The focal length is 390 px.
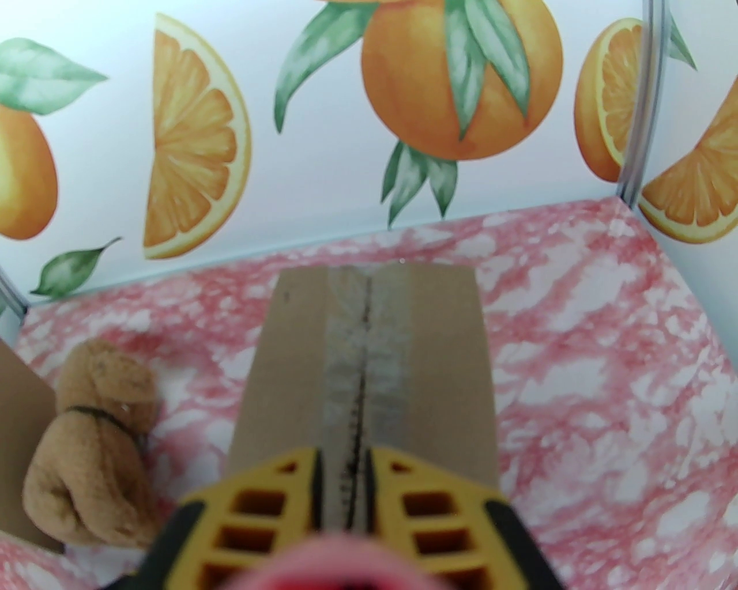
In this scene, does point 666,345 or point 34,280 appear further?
point 34,280

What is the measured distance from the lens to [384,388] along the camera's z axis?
0.602 ft

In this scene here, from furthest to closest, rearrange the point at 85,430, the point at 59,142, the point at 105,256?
the point at 105,256 → the point at 59,142 → the point at 85,430

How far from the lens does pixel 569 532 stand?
0.23 metres

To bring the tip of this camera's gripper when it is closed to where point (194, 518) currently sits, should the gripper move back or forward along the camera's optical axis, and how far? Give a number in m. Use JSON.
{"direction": "back", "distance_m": 0.036}

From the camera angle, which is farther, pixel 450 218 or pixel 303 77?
pixel 450 218

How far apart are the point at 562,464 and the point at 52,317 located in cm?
76.8

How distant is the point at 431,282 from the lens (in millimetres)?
222

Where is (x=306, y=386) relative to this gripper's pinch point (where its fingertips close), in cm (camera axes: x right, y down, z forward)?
(-2.2, 0.7, 10.1)

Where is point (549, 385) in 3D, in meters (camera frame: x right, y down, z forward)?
(0.204, 0.108, 0.332)

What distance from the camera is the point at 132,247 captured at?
532mm

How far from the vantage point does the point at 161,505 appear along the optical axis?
299 millimetres

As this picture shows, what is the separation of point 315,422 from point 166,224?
440 mm

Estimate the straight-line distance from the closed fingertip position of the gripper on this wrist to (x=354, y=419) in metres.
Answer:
0.09

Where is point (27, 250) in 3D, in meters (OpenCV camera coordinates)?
(-0.577, -0.048, 0.500)

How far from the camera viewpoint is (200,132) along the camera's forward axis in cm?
42.3

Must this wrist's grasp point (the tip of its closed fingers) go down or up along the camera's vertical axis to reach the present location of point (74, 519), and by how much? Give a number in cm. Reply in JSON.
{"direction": "down", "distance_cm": 15.0}

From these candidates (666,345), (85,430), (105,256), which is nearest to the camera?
(85,430)

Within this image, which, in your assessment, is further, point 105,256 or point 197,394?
point 105,256

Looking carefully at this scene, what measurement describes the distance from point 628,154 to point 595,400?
425 mm

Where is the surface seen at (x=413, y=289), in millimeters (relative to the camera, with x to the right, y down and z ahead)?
(39, 7, 220)

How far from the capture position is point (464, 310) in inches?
8.17

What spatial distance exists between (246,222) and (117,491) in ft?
1.28

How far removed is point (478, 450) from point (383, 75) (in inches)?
15.47

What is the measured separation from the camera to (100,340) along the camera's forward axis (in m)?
0.33

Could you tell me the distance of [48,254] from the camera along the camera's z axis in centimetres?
51.5

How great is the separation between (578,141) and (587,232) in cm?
13.8
